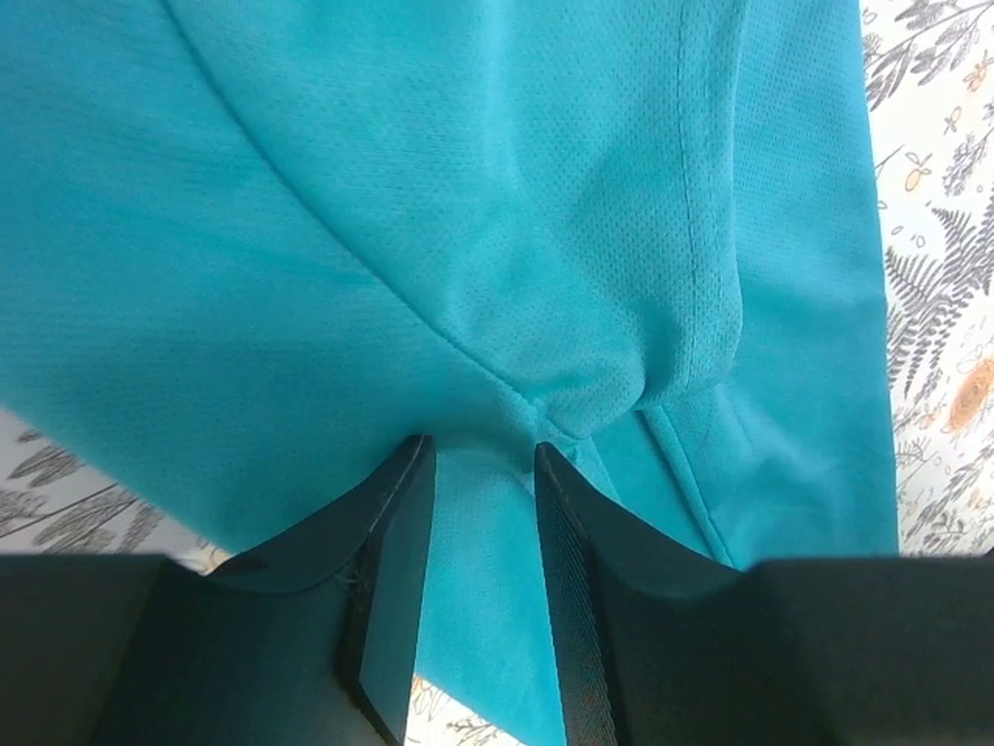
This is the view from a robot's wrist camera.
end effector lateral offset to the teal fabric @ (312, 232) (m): left 0.032
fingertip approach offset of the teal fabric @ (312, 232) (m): 0.016
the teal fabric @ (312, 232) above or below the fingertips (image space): above
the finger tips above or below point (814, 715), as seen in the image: above
